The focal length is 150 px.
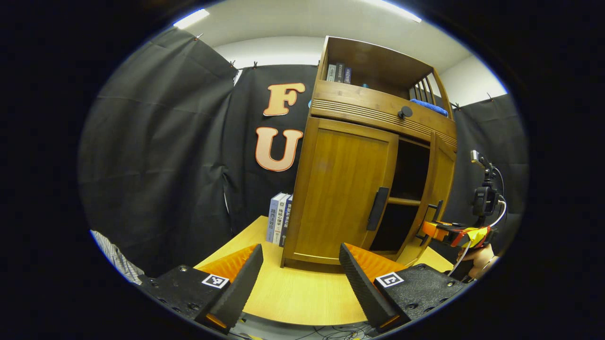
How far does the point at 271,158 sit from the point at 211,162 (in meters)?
0.386

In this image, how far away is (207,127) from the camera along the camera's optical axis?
75.0 centimetres

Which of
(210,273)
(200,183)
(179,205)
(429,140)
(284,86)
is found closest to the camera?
(210,273)

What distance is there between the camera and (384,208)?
369 mm

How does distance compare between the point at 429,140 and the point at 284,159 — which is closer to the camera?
the point at 429,140

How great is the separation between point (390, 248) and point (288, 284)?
0.380 meters

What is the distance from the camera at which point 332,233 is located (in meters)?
0.413

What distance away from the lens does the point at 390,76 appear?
0.555 meters

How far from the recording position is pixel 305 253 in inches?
17.10

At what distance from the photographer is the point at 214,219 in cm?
86.3

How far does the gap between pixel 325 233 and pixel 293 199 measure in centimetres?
15.4

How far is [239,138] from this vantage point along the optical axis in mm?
937

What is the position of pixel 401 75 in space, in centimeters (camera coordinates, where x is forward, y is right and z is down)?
(50.3, 53.1, -59.2)

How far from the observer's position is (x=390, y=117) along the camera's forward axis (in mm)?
360

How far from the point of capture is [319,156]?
393mm

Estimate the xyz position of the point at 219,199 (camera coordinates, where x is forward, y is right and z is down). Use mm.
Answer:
(892, -552, 203)

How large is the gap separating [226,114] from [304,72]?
641 millimetres

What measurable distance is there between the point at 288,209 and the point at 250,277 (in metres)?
0.525

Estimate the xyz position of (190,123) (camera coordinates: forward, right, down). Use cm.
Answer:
(61.6, -60.4, -30.7)

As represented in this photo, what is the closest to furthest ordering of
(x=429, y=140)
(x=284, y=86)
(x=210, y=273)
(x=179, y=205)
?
(x=210, y=273) < (x=429, y=140) < (x=179, y=205) < (x=284, y=86)

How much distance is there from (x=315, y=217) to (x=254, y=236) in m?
0.429

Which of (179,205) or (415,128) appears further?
(179,205)

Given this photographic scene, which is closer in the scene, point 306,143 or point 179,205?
point 306,143
